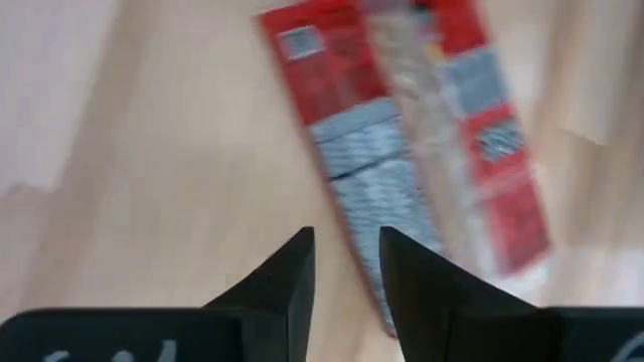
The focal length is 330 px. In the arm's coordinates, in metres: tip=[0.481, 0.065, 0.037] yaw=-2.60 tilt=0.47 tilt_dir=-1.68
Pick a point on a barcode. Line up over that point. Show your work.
Barcode: at (300, 39)
Spot straight below the gripper: (318, 225)
Offset right in the picture: about -0.009 m
Offset up in the picture: about 0.081 m
Picture right, in the arm's axes = (cos(yaw), sin(yaw)) = (cos(-2.60), sin(-2.60)) = (-0.857, -0.516)
Picture up, in the arm's axes = (-sin(yaw), cos(yaw)) = (0.516, -0.857)
Move = offset right * picture right + offset up * picture up = -0.009 * (-0.857, -0.516) + 0.081 * (0.516, -0.857) = (0.050, -0.065) m
New position = tip + move = (0.481, 0.065) + (0.050, -0.065) = (0.531, 0.000) m
Length of the move = sqrt(0.050^2 + (-0.065)^2) = 0.082 m
Lined up already (within 0.02 m)? 0.082 >= 0.02, so no
